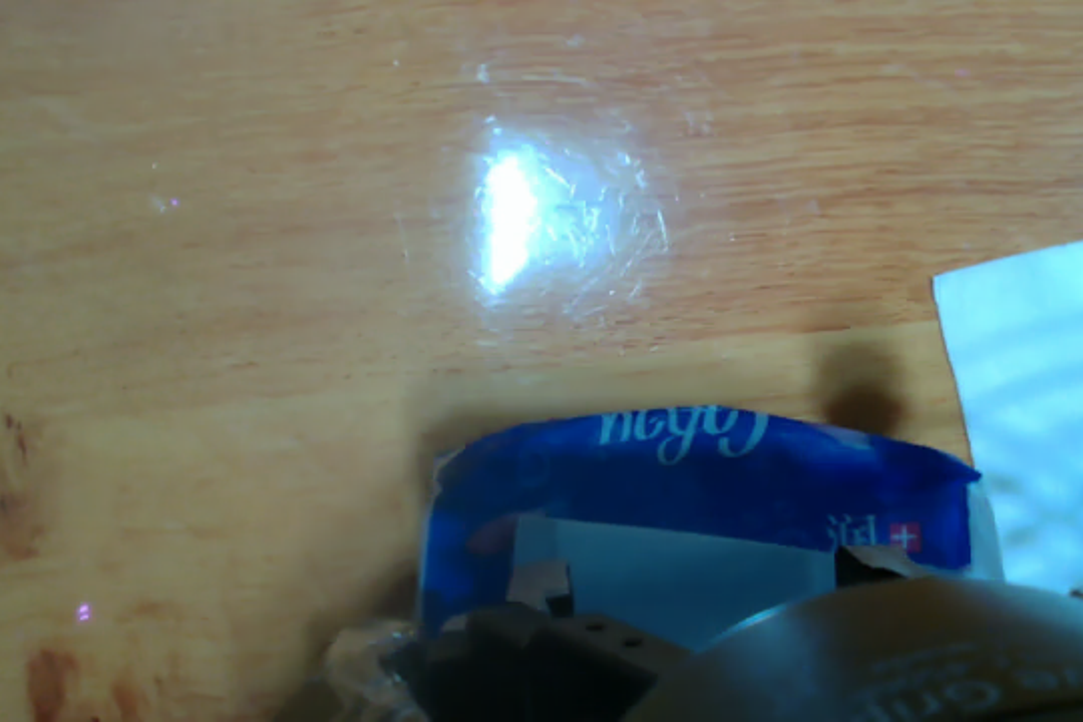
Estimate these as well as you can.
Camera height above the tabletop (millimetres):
257
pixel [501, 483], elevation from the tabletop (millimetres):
38
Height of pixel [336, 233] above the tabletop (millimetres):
0
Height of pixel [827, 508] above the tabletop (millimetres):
32
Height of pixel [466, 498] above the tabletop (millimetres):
40
